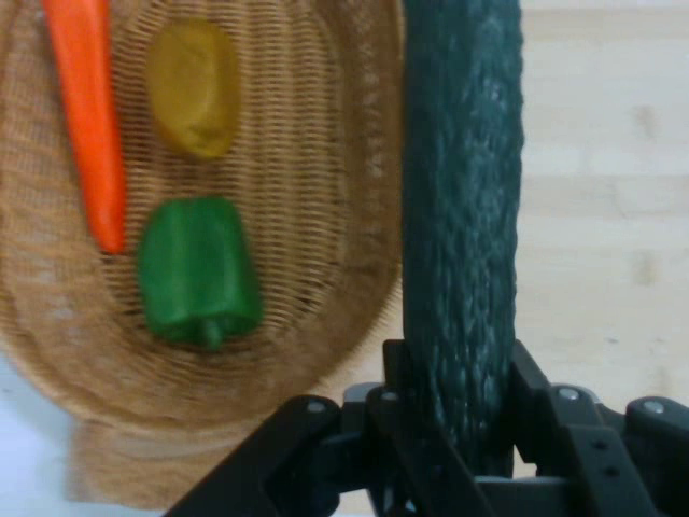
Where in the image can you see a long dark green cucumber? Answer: x=464, y=205
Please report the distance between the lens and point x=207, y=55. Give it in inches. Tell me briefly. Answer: Along the camera's viewing axis, point x=207, y=55 is 15.7 inches out.
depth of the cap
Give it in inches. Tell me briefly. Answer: I don't see any cap in this image.
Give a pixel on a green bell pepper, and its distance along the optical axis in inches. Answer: x=199, y=271, 14.4 inches
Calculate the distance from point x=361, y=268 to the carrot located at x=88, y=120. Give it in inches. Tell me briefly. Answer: Taking depth into account, point x=361, y=268 and the carrot located at x=88, y=120 are 7.7 inches apart.
